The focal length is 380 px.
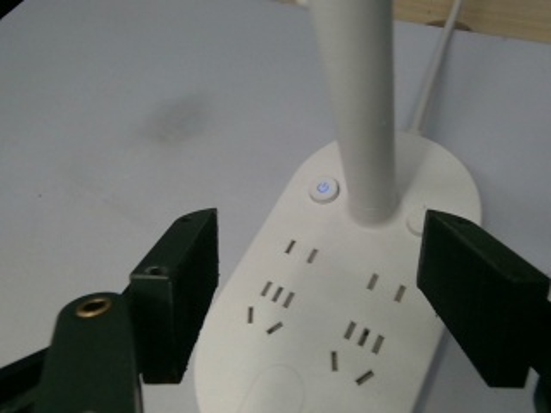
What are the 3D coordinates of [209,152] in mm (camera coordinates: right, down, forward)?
(-49, -40, 279)

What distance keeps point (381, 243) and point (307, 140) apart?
0.353 feet

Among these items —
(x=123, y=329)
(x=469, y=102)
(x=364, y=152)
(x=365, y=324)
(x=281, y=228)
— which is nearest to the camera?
(x=123, y=329)

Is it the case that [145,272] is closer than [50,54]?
Yes

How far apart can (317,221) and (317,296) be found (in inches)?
1.55

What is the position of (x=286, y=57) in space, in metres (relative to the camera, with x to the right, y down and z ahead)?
(0.009, -0.123, 0.309)

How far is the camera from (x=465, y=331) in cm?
8.0

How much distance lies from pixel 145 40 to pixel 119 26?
2.28 inches

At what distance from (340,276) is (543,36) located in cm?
22.5

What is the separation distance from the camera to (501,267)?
0.070 metres

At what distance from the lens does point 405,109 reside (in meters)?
0.250

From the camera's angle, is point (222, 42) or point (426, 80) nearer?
point (426, 80)

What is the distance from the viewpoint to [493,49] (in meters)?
0.254

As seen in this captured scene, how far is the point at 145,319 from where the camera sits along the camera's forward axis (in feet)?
0.230

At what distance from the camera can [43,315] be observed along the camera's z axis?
0.806ft

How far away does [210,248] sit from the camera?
9.4cm

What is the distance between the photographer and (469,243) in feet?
0.261

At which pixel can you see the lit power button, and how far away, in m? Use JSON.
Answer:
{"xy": [324, 188], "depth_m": 0.198}
